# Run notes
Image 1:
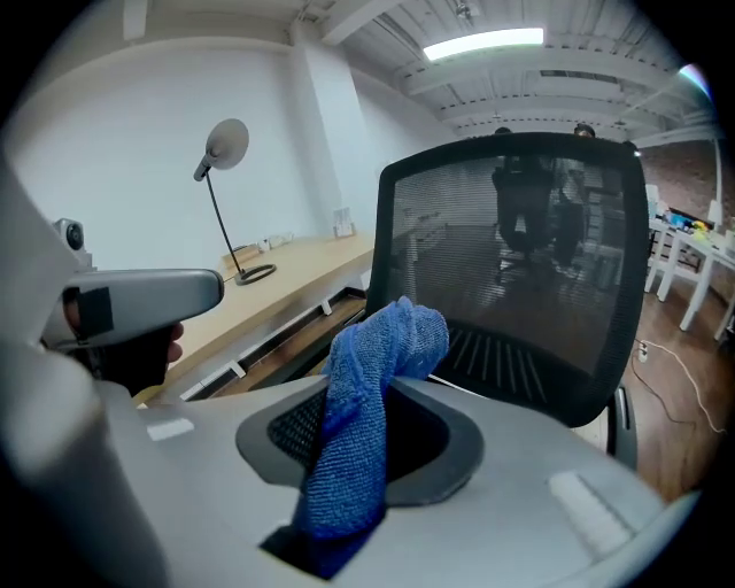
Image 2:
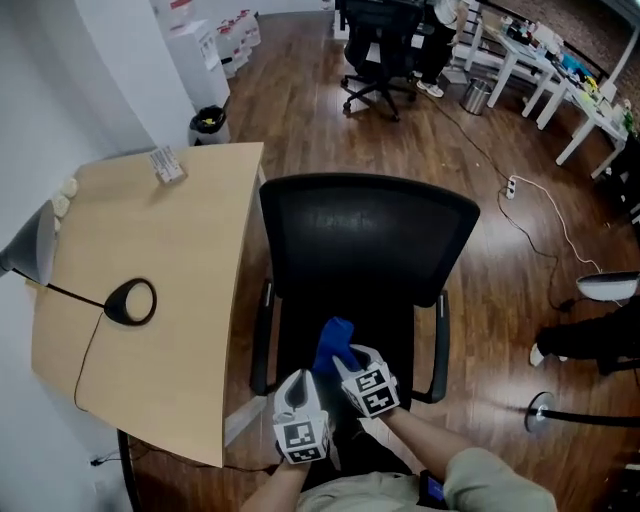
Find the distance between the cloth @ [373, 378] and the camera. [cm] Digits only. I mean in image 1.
8.6

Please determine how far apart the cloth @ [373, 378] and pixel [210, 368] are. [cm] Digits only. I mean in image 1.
35.7

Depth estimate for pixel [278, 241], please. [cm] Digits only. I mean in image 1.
114.0

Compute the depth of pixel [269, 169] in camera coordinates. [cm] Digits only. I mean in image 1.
105.8

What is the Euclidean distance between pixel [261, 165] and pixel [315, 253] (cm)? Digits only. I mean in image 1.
104.1

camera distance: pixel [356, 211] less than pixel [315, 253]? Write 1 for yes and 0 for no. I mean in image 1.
0

